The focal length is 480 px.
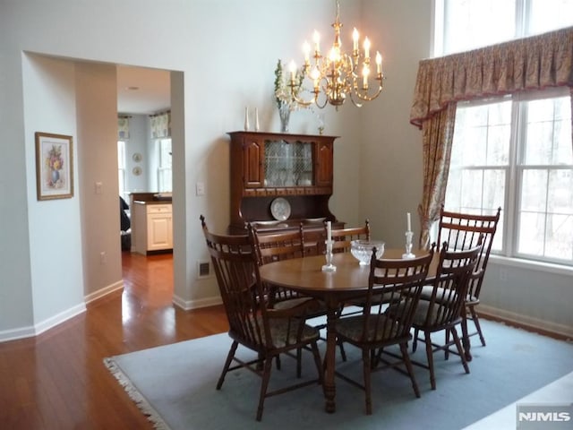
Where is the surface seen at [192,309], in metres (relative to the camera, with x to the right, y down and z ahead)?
(-0.91, 0.91, 4.60)

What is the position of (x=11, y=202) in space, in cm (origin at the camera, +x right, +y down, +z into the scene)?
(-213, -9, 368)

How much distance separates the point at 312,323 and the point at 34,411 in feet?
7.38

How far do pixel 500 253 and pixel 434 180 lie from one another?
0.92m

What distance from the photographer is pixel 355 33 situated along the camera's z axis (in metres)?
2.96

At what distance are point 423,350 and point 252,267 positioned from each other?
1.56 m

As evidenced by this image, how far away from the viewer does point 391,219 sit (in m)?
5.44

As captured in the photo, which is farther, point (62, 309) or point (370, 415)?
point (62, 309)

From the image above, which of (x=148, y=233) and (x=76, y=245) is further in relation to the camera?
(x=148, y=233)

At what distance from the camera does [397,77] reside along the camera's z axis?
523cm

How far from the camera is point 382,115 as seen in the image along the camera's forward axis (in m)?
5.46

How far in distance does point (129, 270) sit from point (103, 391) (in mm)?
3730

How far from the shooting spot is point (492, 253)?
4508 millimetres

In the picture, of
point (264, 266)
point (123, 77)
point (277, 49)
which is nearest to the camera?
point (264, 266)

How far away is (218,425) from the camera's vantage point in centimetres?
252

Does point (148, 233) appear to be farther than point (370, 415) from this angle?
Yes

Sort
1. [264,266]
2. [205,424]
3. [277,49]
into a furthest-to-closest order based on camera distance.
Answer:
[277,49]
[264,266]
[205,424]

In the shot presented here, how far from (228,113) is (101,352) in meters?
2.48

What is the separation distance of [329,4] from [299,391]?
4242mm

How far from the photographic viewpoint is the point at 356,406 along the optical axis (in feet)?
8.99

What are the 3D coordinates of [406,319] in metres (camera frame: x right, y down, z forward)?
(0.70, 0.61, 2.77)

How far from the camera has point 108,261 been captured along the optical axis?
5.20m

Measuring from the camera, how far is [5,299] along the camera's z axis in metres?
3.71
